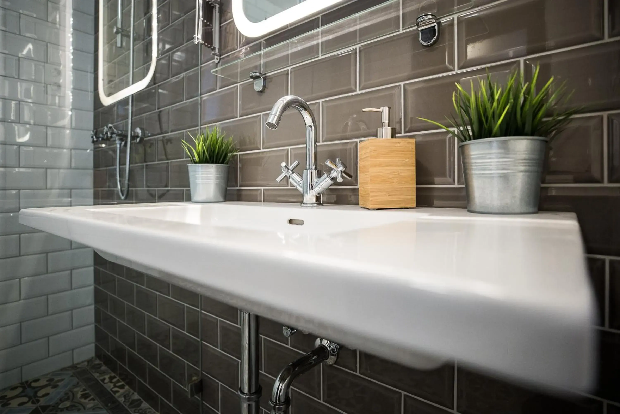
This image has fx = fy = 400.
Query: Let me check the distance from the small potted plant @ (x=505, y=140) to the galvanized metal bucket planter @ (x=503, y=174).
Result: 4.5 centimeters
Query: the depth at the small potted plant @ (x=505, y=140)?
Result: 53.7 centimeters
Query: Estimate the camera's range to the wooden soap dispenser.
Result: 68.2 centimeters
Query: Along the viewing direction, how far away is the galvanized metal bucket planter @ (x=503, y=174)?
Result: 54.3 centimeters
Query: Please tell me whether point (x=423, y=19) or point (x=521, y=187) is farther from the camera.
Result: point (x=423, y=19)
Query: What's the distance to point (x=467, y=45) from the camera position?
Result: 70.3 centimeters
